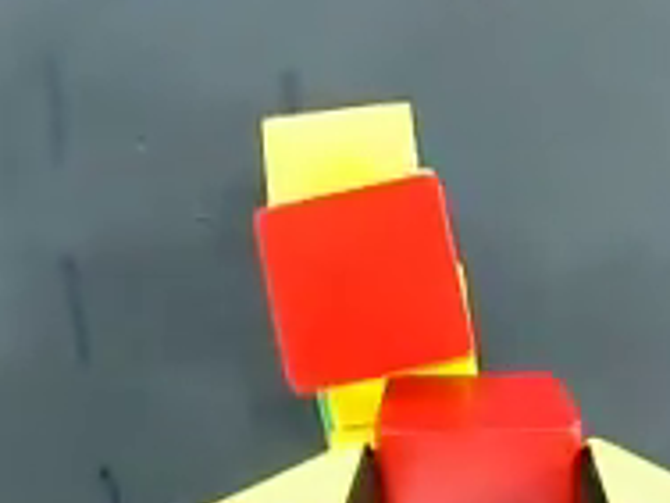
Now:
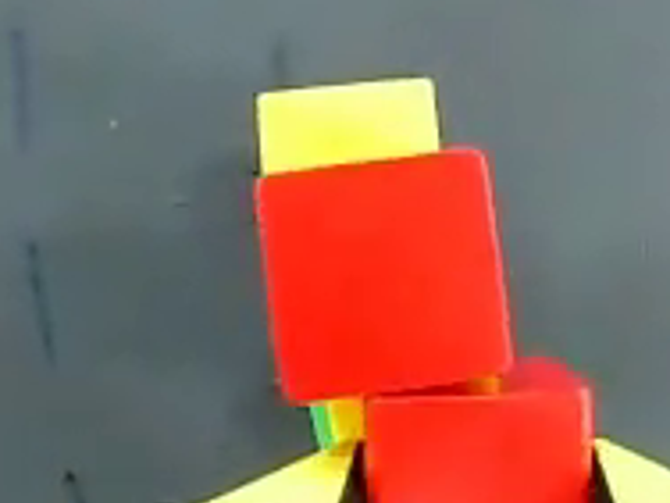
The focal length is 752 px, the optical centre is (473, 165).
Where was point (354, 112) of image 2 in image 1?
[344, 136]
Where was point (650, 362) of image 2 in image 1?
[638, 360]
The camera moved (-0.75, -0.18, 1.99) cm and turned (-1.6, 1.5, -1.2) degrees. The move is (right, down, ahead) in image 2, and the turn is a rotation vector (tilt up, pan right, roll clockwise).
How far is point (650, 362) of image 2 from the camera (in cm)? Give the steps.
In image 1: (638, 360)
Lens distortion: too large to triangulate
Depth ≈ 21.8 cm
